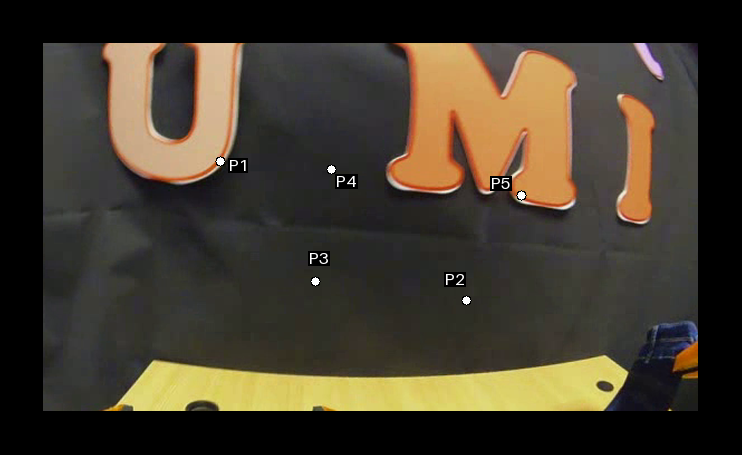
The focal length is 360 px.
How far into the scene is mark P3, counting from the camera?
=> ~57.5 cm
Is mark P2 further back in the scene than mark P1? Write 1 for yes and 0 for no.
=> 1
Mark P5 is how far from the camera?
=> ~57.7 cm
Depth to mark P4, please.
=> ~52.3 cm
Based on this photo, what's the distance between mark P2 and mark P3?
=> ~28.6 cm
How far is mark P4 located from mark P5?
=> ~32.6 cm
